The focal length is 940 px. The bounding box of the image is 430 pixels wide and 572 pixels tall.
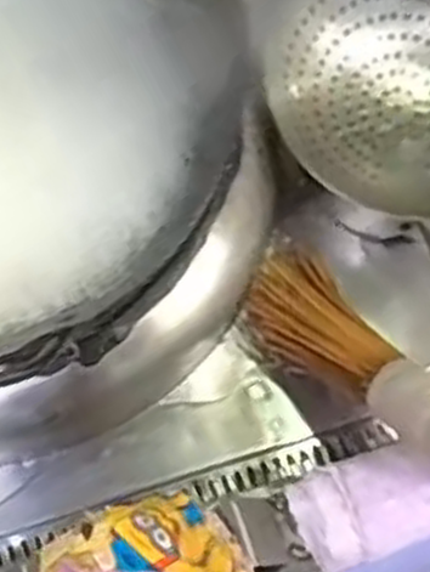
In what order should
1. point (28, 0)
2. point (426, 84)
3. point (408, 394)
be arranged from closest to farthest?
1. point (408, 394)
2. point (28, 0)
3. point (426, 84)

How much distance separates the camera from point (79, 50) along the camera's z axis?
2.427ft

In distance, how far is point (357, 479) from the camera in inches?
25.30

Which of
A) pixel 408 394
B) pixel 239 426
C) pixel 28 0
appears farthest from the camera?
pixel 239 426

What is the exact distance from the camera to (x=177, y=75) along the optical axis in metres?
0.741

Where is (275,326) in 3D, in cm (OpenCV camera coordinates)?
(5.0, 3.4, 79.1)

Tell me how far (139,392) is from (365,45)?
1.257ft

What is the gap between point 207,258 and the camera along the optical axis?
2.611 feet

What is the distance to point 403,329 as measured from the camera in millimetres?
839

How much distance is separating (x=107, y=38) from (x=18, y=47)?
0.068 meters

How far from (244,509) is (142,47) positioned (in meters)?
0.358

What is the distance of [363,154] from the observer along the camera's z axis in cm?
87.6

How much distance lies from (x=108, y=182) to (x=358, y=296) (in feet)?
0.858

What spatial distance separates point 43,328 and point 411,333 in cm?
36.6

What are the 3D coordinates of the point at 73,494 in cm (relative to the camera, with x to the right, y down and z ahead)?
(-11.8, 17.3, 75.9)

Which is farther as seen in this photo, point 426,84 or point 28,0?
point 426,84

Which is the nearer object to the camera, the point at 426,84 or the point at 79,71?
the point at 79,71

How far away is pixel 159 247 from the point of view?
67.1 cm

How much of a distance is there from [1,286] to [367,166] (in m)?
0.378

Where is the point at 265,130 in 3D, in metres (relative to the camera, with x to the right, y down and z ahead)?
(0.042, -0.131, 0.825)

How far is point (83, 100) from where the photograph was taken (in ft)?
2.447

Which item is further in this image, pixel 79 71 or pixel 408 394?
pixel 79 71

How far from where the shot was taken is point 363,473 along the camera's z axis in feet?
2.120
